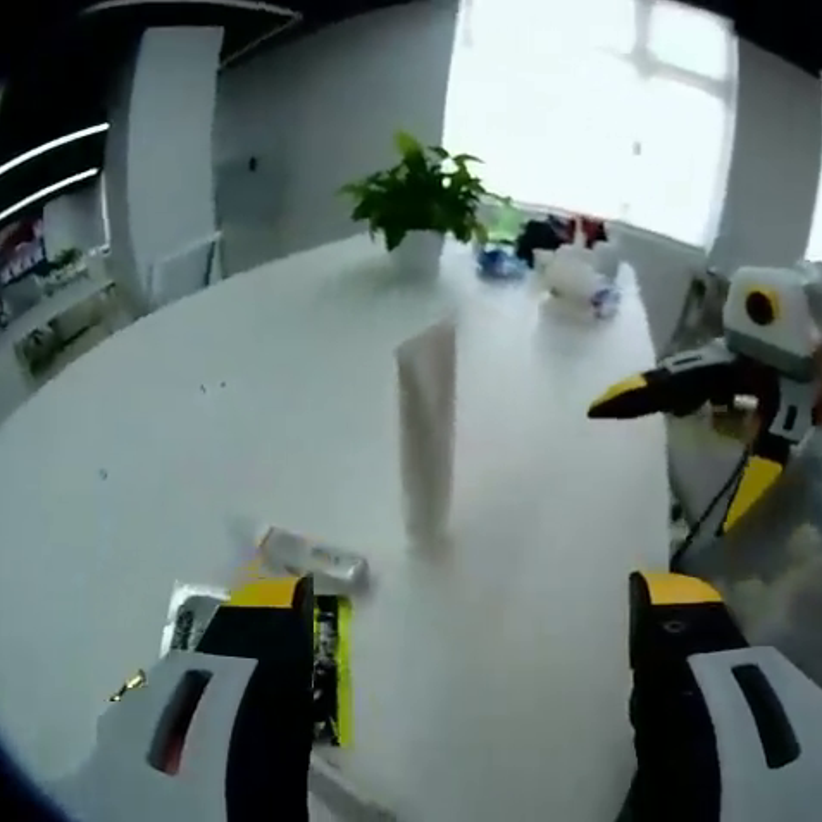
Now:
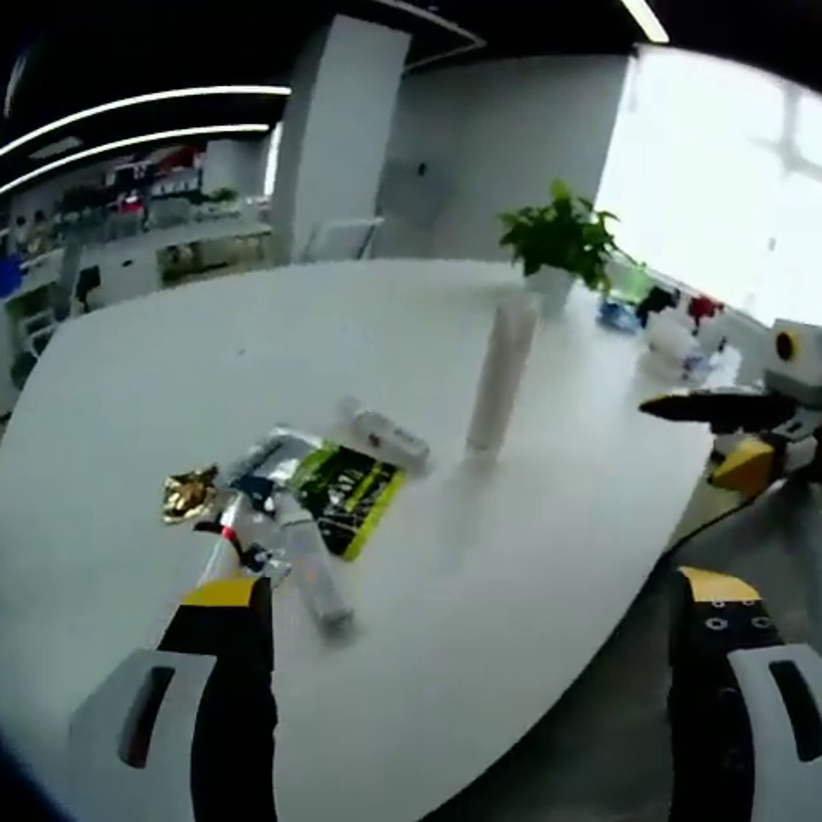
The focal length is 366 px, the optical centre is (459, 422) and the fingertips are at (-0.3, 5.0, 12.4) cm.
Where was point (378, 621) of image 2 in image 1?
[401, 805]
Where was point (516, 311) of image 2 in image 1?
[427, 360]
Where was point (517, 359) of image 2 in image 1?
[441, 419]
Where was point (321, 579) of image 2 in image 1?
[322, 789]
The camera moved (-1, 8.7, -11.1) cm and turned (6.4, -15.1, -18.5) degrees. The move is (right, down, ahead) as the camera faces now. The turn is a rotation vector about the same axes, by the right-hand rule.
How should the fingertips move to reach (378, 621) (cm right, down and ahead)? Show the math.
In image 1: (401, 805)
Lens distortion: too large to triangulate
Depth by eye: about 22.9 cm
Right of the camera: about -5.8 cm
Down from the camera: about 14.2 cm
Offset = (right, down, depth) - fingertips = (-5.8, 14.2, 22.9) - (-0.3, 5.0, 12.4) = (-5.5, 9.2, 10.5) cm
If I closed now, would that point be between the fingertips? no
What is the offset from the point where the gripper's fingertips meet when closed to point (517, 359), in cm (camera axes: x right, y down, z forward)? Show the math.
In image 1: (441, 419)
Lens distortion: small
Without the rotation = (441, 419) rotated by (-6.4, 15.1, 18.5) degrees = (532, 470)
Shift in y = 470 - 359 = 111 px
Pixels from centre = 470 - 422 = 48 px
Depth = (focal length * move down - pixels from centre * move ahead) / shift = (366 * 8.7 - 48 * (-11.1)) / 111 = (3184.2 - (-532.8)) / 111 = 3717 / 111 = 33.5 cm
Right of the camera: about 5.4 cm
Down from the camera: about -5.9 cm
Offset = (right, down, depth) - fingertips = (5.4, -5.9, 33.5) - (-0.3, 5.0, 12.4) = (5.7, -10.9, 21.1) cm
If I closed now, would that point be between the fingertips? no
